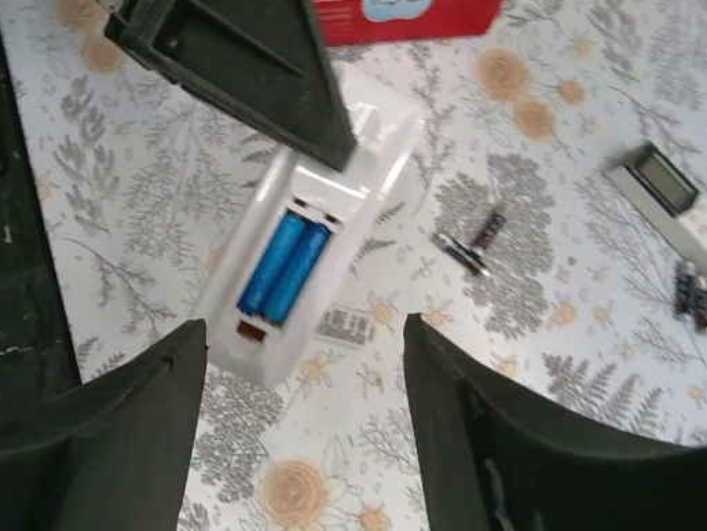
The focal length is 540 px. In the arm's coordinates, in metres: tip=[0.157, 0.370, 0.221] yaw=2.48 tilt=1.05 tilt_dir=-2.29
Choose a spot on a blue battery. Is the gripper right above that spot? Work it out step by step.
Blue battery: pixel (292, 224)
Spot straight below the gripper: (289, 339)
Error right in the image ≈ 0.000 m
Error up in the image ≈ 0.043 m
Image right, in the arm's axes = (cos(yaw), sin(yaw)) = (cos(2.48), sin(2.48)) = (-0.789, 0.614)
Image up, in the arm's axes = (-sin(yaw), cos(yaw)) = (-0.614, -0.789)
Move = error right × image right + error up × image up = 0.000 × (-0.789, 0.614) + 0.043 × (-0.614, -0.789) = (-0.026, -0.034) m
Goal = tip + move = (0.157, 0.370) + (-0.026, -0.034) = (0.131, 0.336) m
Length of the move = √((-0.026)² + (-0.034)²) = 0.043 m
Lined up (within 0.02 m)? 0.043 ≥ 0.02, so no
